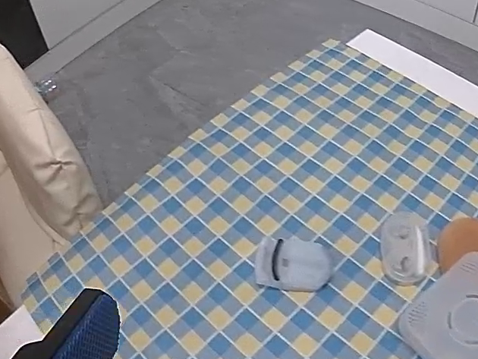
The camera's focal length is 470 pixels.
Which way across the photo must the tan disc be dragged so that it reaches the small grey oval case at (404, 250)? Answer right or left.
Left
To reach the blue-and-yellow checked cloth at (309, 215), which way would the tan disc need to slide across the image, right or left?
Left
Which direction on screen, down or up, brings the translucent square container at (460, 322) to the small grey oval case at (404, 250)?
Up
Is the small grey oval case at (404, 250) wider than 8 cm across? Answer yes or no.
No
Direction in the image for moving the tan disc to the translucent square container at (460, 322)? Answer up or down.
Down
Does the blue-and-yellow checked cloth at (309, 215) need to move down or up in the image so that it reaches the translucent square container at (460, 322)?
Down
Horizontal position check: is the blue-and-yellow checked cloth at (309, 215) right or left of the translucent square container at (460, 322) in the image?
Left
